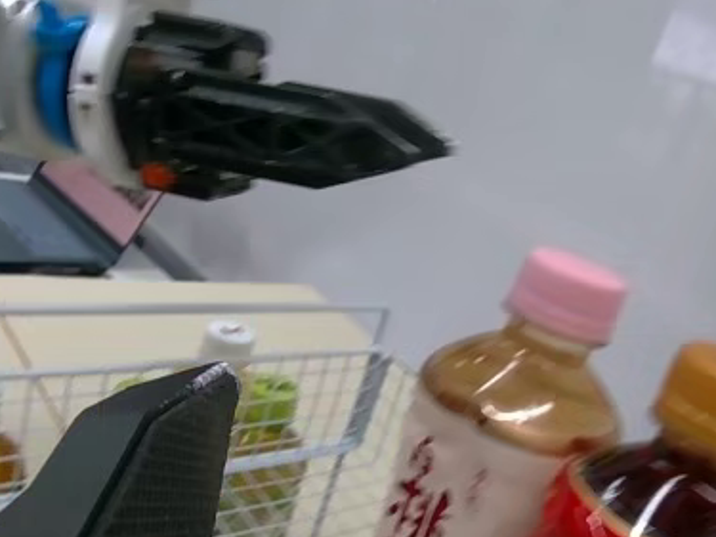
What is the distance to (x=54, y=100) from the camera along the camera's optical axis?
0.282 meters

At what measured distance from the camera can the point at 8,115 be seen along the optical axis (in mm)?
291

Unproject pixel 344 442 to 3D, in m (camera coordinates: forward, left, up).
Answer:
(0.371, 0.006, -0.087)

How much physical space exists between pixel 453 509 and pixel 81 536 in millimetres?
148

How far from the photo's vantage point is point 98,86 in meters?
0.262

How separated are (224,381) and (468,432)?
11.0cm

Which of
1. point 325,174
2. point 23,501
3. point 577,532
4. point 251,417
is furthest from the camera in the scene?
point 251,417

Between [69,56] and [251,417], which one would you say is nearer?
[69,56]

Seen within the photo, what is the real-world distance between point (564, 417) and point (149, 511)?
13.6 cm

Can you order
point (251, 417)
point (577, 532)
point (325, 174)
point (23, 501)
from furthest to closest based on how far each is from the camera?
point (251, 417) > point (325, 174) > point (577, 532) > point (23, 501)

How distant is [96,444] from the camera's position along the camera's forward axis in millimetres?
73

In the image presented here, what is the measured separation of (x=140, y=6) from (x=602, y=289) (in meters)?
0.189

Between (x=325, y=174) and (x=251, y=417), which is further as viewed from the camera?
(x=251, y=417)

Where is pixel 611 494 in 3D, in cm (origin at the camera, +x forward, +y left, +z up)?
(16.2, -5.8, -5.1)

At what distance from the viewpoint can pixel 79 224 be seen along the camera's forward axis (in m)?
1.183

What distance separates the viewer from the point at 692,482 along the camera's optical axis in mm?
158

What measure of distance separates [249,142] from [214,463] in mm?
171

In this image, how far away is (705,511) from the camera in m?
0.152

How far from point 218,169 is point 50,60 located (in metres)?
0.074

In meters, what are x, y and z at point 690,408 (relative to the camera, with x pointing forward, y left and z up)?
(0.159, -0.074, -0.031)

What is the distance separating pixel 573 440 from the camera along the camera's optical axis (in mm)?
185

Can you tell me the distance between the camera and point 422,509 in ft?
0.666
